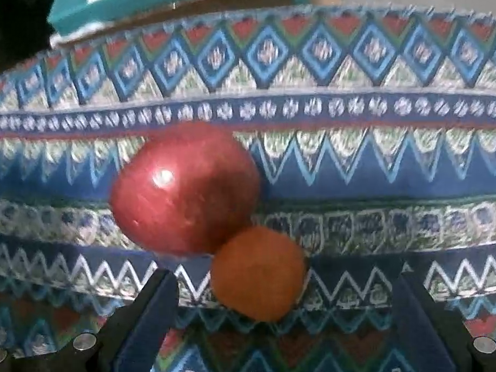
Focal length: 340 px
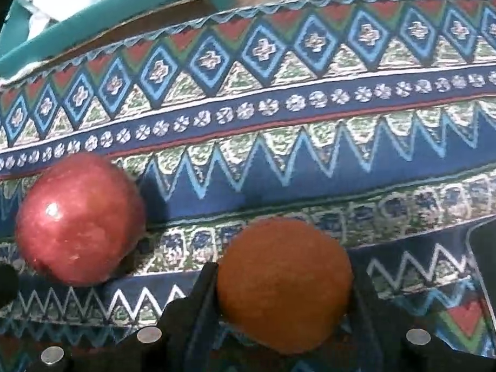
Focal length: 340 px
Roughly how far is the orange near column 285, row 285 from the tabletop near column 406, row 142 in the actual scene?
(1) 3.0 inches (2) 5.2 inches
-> (2)
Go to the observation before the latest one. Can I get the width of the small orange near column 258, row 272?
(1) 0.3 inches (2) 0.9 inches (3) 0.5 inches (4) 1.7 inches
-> (4)
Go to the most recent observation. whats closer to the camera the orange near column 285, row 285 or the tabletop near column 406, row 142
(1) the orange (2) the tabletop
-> (1)
